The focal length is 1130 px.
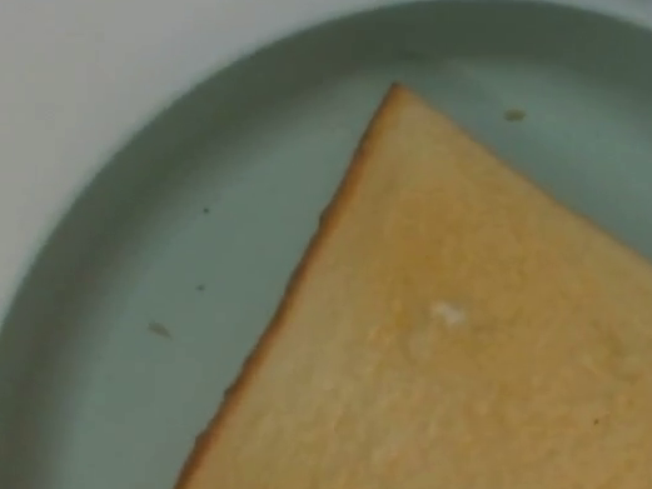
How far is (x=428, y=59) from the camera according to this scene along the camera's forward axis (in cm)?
21.0

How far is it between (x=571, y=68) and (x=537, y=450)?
0.075 meters

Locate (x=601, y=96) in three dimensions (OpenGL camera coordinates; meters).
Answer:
(0.053, 0.029, -0.219)

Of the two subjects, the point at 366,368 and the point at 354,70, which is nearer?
the point at 366,368

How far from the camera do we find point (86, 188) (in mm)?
180

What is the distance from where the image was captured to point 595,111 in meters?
0.220

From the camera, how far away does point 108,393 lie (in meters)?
0.194

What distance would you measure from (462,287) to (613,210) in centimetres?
4.5

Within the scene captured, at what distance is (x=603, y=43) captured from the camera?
0.213m

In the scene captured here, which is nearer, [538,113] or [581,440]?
[581,440]

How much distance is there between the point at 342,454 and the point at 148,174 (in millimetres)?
55

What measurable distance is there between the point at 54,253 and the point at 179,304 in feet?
0.086

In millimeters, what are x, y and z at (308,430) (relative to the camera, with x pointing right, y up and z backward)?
(-3, -30, -181)

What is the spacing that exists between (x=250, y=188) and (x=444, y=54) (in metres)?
0.043

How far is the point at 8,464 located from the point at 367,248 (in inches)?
2.56

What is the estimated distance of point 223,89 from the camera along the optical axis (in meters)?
0.191

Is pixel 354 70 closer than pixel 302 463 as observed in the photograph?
No

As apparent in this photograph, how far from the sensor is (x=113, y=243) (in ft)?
0.628

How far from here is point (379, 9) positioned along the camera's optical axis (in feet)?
0.644

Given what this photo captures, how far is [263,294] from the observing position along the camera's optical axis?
0.202 meters

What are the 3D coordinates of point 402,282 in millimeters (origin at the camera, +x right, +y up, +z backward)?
(13, -6, -189)
